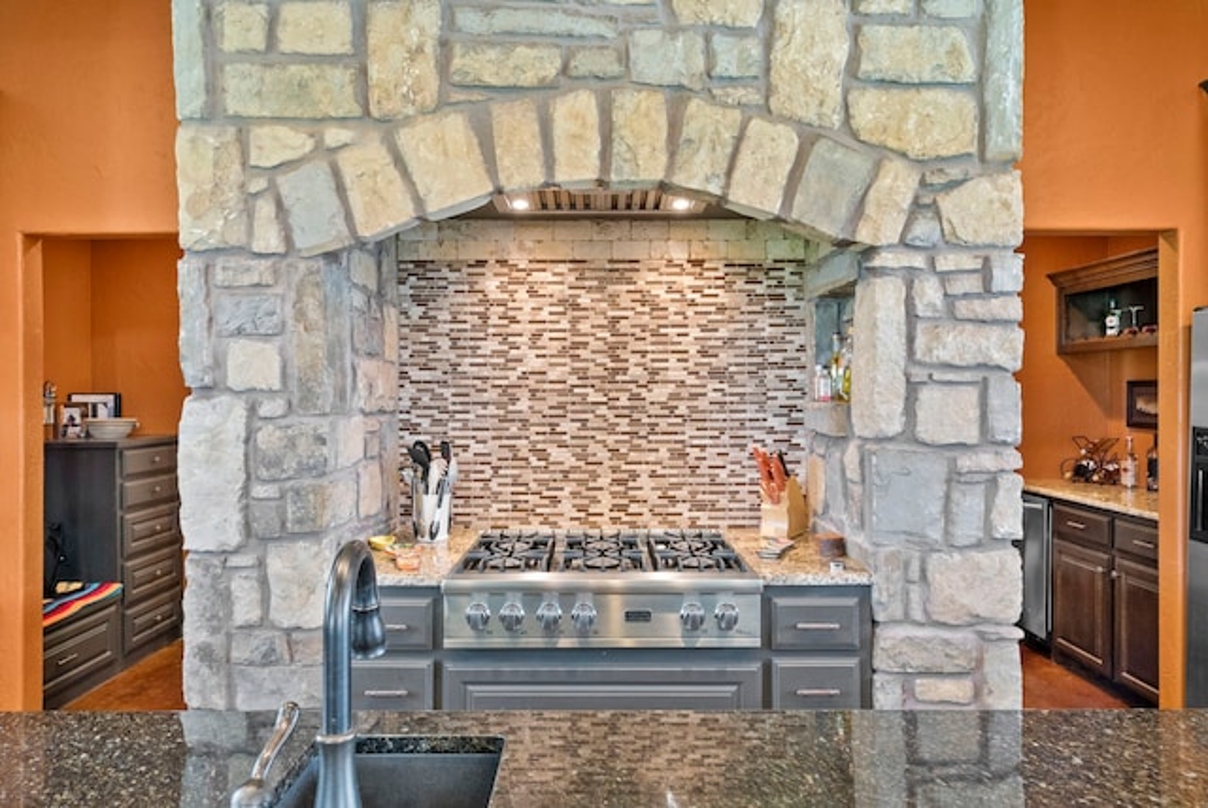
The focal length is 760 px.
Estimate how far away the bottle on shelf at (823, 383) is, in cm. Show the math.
Opposite edges: (822, 364), (822, 401)
True span: about 15.3 cm
Span in pixels = 401 - 364 = 37 px
Depth = focal length * true span / span in pixels = 760 * 15.3 / 37 = 314.3 cm
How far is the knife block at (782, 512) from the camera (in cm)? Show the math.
Opposite edges: (791, 477), (791, 540)
True span: about 25.6 cm
Span in pixels = 540 - 477 = 63 px
Depth = focal length * true span / span in pixels = 760 * 25.6 / 63 = 308.8 cm
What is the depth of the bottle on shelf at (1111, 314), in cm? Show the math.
Opposite edges: (1112, 297), (1112, 336)
True span: about 23.3 cm
Span in pixels = 336 - 297 = 39 px
Depth = focal length * true span / span in pixels = 760 * 23.3 / 39 = 454.1 cm
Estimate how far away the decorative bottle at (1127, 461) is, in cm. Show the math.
Opposite edges: (1129, 434), (1129, 488)
True span: about 31.6 cm
Span in pixels = 488 - 434 = 54 px
Depth = focal length * true span / span in pixels = 760 * 31.6 / 54 = 444.7 cm
